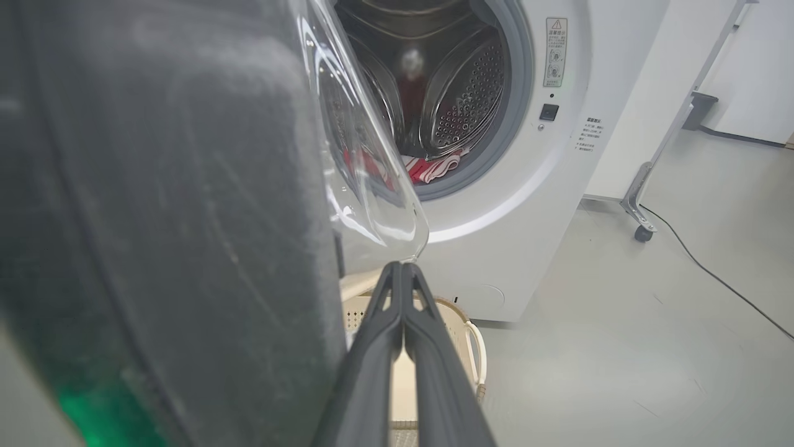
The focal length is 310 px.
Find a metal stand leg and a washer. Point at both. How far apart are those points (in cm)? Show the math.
Metal stand leg: pixel (646, 230), depth: about 101.1 cm
Washer: pixel (500, 203), depth: about 50.4 cm
Offset in the image plane: about 67.6 cm
Depth offset = 101.1 - 50.4 = 50.7 cm
Straight-line distance = sqrt(offset in the image plane^2 + depth offset^2) = sqrt(67.6^2 + 50.7^2) = 84.5 cm
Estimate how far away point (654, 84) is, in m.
0.868
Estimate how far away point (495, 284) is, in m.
0.595
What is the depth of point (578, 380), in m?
0.600
